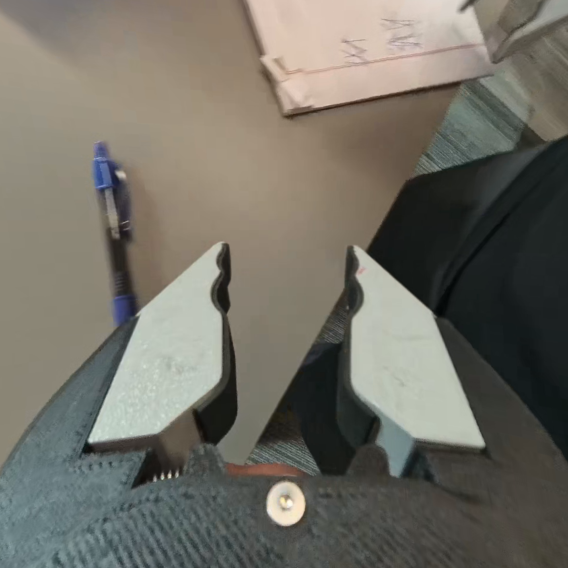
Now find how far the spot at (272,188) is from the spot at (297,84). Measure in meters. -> 0.078 metres or so.
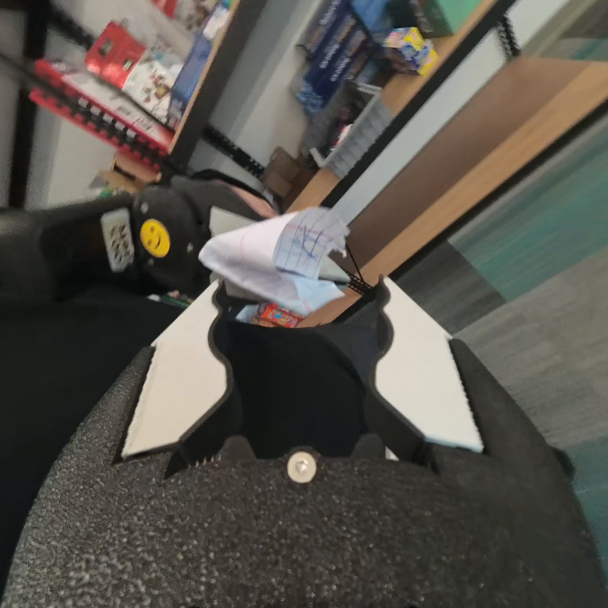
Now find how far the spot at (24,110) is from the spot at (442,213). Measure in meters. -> 1.959 metres or so.
